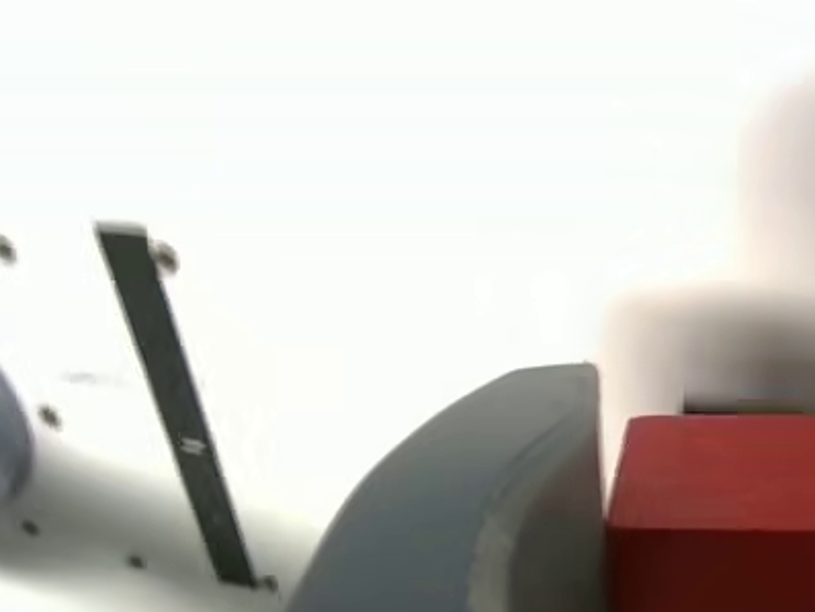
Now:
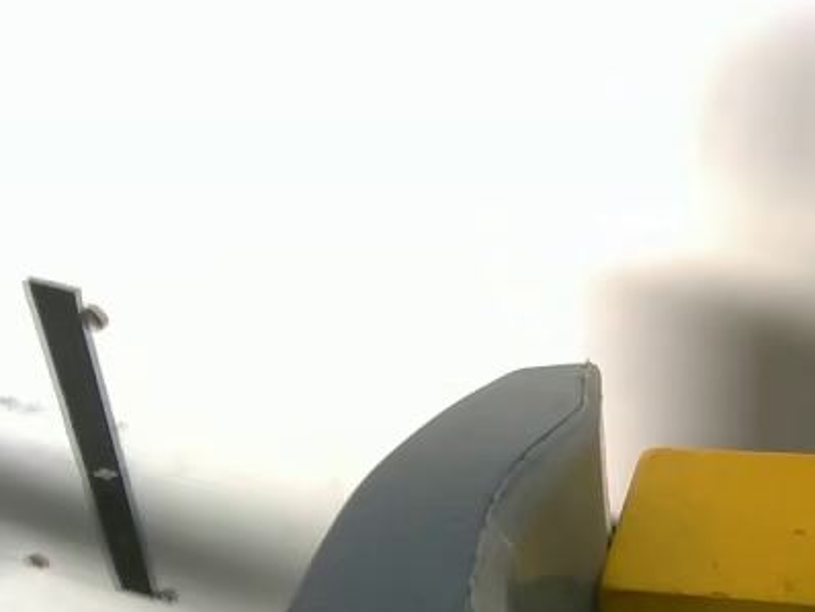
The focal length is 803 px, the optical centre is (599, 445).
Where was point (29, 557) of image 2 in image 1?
[127, 558]
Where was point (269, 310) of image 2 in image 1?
[346, 211]
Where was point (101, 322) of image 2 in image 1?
[173, 263]
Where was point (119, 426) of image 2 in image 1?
[201, 386]
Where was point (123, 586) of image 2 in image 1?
[222, 578]
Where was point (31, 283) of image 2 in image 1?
[99, 229]
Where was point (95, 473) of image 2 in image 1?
[182, 447]
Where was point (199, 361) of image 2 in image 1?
[277, 290]
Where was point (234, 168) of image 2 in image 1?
[295, 42]
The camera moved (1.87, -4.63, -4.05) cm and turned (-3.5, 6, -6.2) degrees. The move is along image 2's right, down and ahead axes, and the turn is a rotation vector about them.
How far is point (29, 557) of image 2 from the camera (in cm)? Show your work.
Match in image 1: (127, 558)
Lens distortion: small
With the camera's turn undone = (127, 558) rotated by (3.5, -6, 6.2) degrees = (1, 455)
Disparity in y = 455 − 557 = -102 px
Pixels from centre = 455 − 445 = 10 px
Depth = (focal length × move down − pixels from centre × move ahead) ÷ disparity = (803 × (-4.63) − 10 × (-4.05)) ÷ (-102) = (-3717.89 − (-40.5)) ÷ (-102) = -3677.39 ÷ (-102) = 36.1 cm
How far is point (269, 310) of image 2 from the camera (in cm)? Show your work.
Match in image 1: (346, 211)
Lens distortion: small
With the camera's turn undone = (346, 211) rotated by (3.5, -6, 6.2) degrees = (275, 114)
Disparity in y = 114 − 310 = -196 px
Pixels from centre = 114 − 445 = -331 px
Depth = (focal length × move down − pixels from centre × move ahead) ÷ disparity = (803 × (-4.63) − (-331) × (-4.05)) ÷ (-196) = (-3717.89 − 1340.55) ÷ (-196) = -5058.44 ÷ (-196) = 25.8 cm
